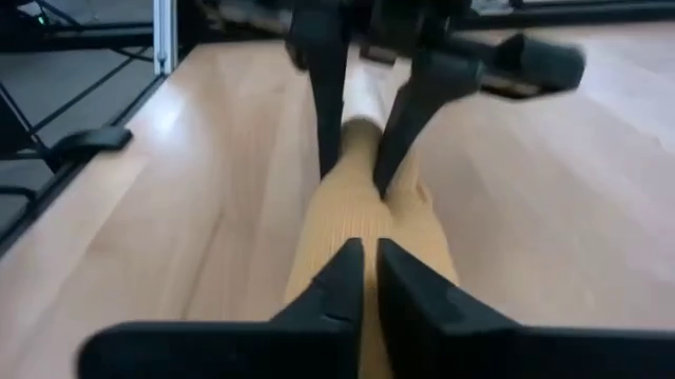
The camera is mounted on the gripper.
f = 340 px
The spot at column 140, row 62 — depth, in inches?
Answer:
16.1 in
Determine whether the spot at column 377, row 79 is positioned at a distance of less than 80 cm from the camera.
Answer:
Yes
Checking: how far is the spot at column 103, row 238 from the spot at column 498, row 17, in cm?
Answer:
51.3 cm
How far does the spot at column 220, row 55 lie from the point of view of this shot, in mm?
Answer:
414 mm
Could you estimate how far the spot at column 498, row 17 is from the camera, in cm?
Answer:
46.1 cm
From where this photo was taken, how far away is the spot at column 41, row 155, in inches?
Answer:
10.2 in
